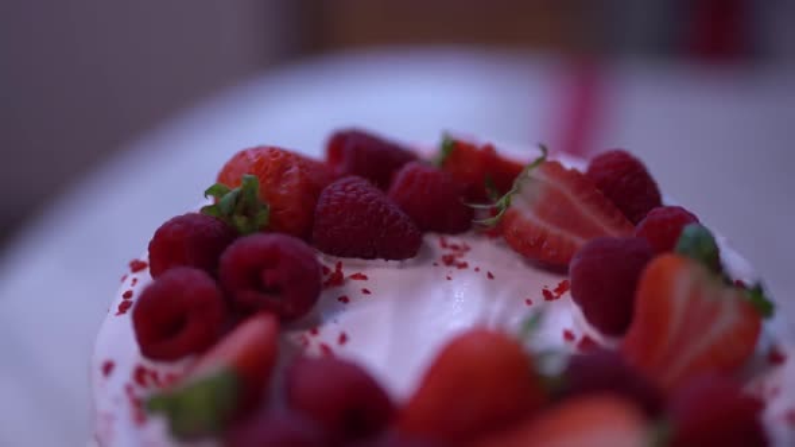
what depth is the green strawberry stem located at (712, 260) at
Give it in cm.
27.1 centimetres
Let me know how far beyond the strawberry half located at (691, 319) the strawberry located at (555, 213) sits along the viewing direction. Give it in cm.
4.7 centimetres
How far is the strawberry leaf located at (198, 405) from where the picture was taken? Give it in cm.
24.0 centimetres
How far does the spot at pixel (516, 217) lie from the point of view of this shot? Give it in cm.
30.8 centimetres
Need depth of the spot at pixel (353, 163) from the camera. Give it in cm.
33.0 centimetres
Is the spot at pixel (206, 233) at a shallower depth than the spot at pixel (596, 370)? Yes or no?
No
